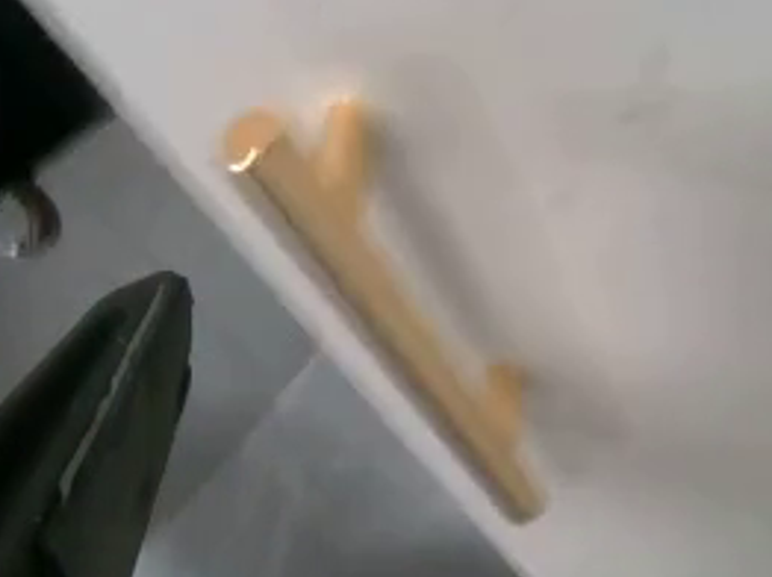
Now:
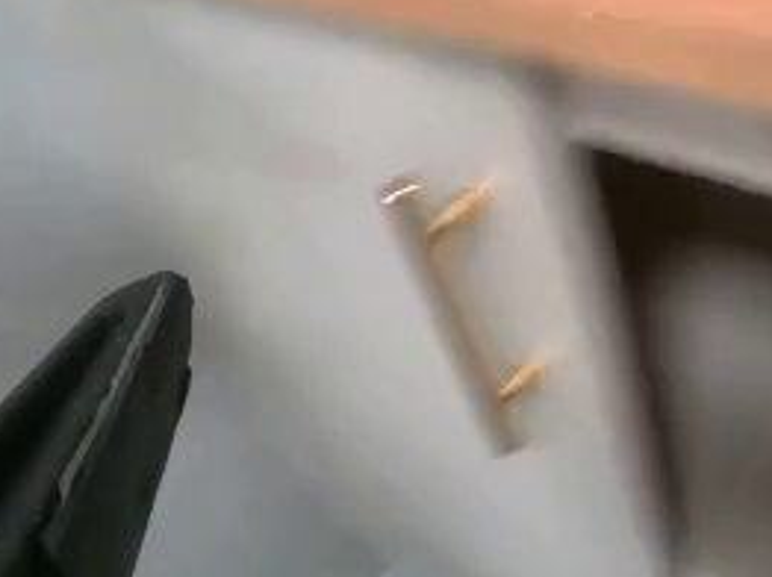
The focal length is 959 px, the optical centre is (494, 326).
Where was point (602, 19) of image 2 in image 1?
out of view
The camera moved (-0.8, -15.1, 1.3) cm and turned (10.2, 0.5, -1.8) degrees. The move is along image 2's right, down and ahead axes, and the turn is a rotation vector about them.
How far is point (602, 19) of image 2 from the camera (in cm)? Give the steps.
In image 1: out of view, so can't triangulate
Estimated depth ≈ 20.5 cm
